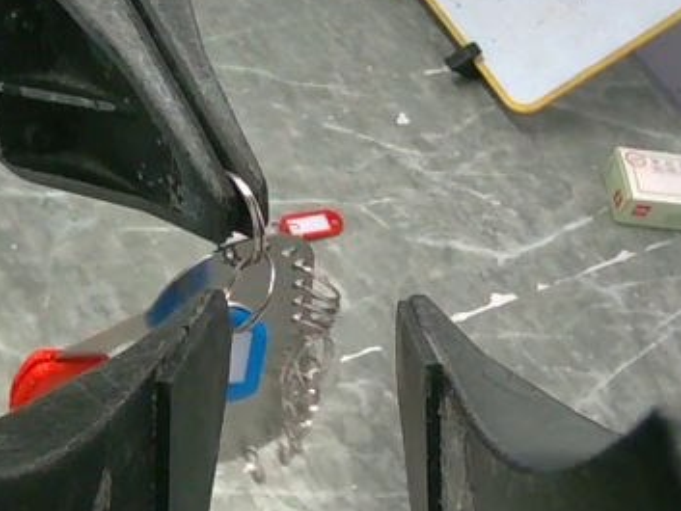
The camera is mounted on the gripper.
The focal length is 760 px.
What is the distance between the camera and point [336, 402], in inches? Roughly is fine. 19 inches
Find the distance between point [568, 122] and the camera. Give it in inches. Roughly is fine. 26 inches
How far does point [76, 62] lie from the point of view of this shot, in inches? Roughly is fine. 7 inches
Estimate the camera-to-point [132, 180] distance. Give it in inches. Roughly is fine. 7 inches
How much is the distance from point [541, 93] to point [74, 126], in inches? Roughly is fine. 19 inches
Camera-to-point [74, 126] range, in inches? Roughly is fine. 8 inches
